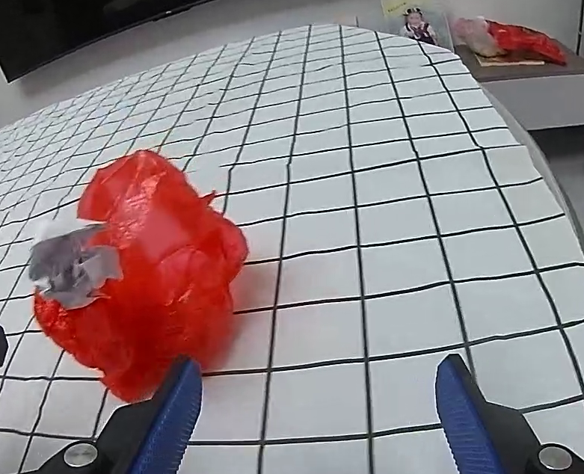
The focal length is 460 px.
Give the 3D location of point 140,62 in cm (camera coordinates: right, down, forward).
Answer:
(-53.1, -60.8, 146.0)

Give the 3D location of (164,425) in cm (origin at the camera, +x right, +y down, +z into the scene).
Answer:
(-2.7, 3.9, 8.8)

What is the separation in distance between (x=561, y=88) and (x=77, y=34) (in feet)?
5.149

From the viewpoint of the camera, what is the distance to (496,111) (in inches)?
13.66

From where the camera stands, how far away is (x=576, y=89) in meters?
1.167

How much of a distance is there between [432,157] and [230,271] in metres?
0.171

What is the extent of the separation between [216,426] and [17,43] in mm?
1687

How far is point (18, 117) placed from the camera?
159.7cm

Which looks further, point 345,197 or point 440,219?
point 345,197

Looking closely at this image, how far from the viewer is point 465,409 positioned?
9.1 cm

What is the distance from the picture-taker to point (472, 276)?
0.740 feet

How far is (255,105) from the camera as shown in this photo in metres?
0.464

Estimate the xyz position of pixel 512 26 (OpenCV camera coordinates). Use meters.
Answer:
(0.684, -0.677, 1.226)

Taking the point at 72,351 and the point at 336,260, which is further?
the point at 336,260

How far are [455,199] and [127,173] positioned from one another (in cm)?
19.3

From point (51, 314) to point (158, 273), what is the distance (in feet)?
0.173

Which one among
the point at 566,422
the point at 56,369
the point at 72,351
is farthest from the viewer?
the point at 56,369

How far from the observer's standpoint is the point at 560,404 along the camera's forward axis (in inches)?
6.26

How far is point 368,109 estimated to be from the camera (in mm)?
396

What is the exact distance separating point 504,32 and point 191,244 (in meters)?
1.375

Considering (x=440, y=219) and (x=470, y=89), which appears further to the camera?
(x=470, y=89)

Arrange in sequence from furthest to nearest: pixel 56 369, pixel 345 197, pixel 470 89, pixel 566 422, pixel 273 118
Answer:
pixel 273 118, pixel 470 89, pixel 345 197, pixel 56 369, pixel 566 422

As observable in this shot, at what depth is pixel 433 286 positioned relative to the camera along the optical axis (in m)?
0.228
